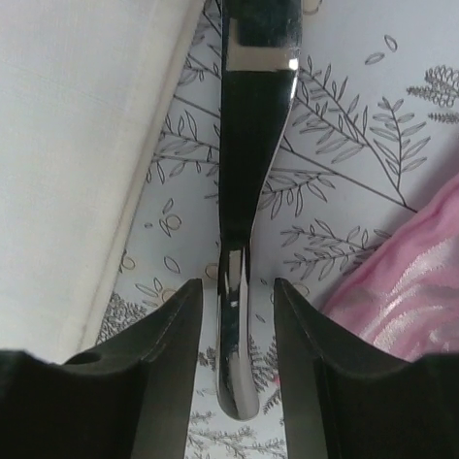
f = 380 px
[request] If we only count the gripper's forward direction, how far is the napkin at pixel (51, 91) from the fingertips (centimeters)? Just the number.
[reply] 3
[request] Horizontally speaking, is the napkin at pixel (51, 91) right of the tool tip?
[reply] nope
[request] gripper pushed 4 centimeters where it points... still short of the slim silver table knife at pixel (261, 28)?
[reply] nope
